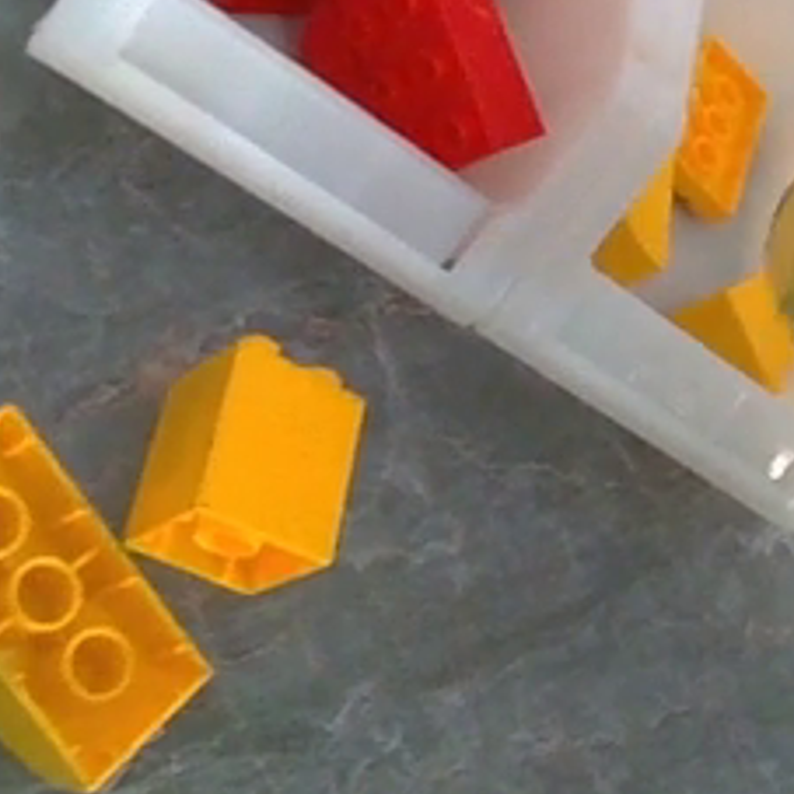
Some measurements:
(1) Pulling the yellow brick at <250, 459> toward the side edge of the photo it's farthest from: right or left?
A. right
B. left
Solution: A
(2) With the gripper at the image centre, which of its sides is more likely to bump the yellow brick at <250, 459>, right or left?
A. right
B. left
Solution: B
